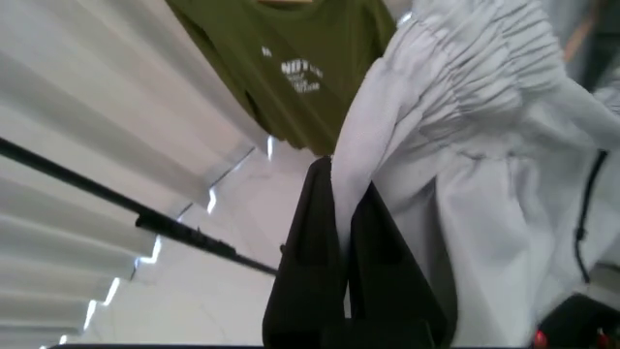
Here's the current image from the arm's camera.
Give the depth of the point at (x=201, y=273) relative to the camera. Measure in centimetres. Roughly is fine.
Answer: The camera is 144 centimetres from the point at (x=201, y=273).
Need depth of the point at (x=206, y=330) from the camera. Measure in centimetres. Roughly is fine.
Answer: I'd say 130 centimetres.
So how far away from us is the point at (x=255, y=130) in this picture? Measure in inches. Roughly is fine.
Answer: Somewhere near 61 inches.
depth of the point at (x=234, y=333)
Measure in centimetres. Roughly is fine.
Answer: It's roughly 124 centimetres from the lens.
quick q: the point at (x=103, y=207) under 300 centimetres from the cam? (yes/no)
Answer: Yes
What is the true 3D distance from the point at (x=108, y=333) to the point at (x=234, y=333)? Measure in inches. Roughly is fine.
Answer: The distance is about 30 inches.
